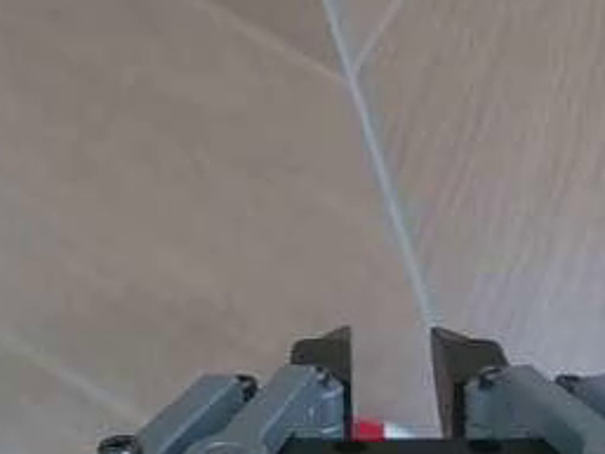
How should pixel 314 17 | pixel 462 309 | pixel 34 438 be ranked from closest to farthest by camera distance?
pixel 34 438 < pixel 462 309 < pixel 314 17

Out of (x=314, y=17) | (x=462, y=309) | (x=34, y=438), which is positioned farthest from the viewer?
(x=314, y=17)

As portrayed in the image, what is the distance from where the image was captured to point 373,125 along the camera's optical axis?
1.130 feet

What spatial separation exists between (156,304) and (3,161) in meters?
0.074

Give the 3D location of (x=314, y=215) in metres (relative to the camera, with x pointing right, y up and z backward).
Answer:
(0.004, 0.005, -0.330)

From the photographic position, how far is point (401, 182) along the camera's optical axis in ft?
1.111

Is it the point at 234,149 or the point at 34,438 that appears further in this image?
the point at 234,149

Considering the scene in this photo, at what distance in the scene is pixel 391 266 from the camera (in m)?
0.328

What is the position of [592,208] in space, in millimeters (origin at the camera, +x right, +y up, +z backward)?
(110, 7, -346)

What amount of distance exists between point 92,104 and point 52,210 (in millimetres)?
42

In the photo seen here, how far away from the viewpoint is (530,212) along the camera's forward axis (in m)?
0.342

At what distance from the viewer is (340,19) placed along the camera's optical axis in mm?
358

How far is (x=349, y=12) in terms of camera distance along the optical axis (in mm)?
359

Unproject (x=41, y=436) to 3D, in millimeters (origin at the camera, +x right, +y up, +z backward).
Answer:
(-81, -64, -295)

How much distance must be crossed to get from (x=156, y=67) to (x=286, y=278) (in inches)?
3.66

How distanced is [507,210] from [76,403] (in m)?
0.165

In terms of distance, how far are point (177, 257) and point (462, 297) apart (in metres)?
0.100

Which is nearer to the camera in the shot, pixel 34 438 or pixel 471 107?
pixel 34 438

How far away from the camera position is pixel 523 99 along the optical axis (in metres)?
0.357

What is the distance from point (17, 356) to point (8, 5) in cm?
13.0

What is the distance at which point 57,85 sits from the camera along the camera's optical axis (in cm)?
33.4

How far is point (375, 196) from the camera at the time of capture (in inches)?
13.22

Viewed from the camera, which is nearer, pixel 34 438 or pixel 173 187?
pixel 34 438
